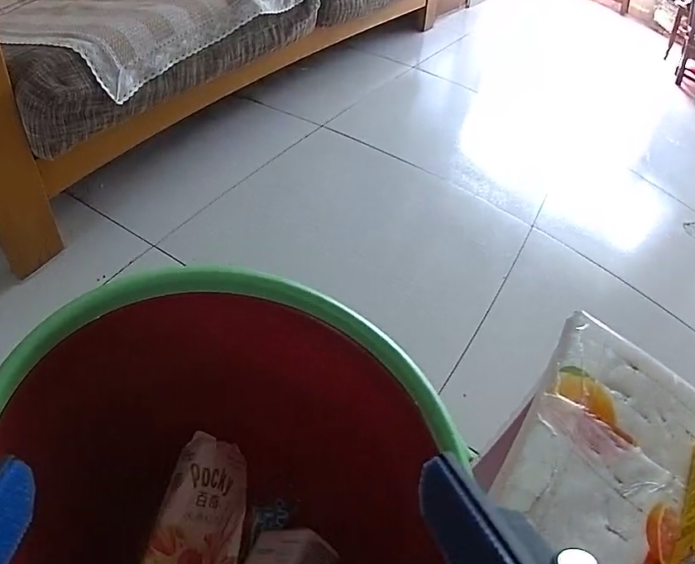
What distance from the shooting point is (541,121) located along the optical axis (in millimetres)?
1546

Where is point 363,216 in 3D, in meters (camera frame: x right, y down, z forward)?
(0.036, -0.138, 1.071)

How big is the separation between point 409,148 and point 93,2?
83.7 cm

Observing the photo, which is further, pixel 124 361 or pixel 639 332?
pixel 639 332

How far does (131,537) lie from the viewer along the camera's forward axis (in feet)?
1.000

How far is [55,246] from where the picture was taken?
2.843 feet

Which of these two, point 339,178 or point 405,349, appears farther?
point 339,178

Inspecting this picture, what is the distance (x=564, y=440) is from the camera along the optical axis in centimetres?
26.5

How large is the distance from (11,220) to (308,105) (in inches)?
34.53

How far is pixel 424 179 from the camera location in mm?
1196

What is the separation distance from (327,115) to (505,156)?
50.0 cm

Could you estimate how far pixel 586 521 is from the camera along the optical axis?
9.18 inches

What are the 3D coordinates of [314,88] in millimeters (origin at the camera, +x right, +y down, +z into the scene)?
(-77, -580, 1458)

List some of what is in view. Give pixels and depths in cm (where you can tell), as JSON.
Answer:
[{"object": "pink Pocky packet", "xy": [187, 545]}, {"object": "wooden-framed sofa", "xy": [166, 7], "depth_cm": 85.3}]

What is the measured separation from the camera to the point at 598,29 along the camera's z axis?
274.6 cm

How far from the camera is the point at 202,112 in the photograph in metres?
1.295

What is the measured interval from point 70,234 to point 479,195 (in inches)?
36.33

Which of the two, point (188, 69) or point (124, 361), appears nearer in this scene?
point (124, 361)
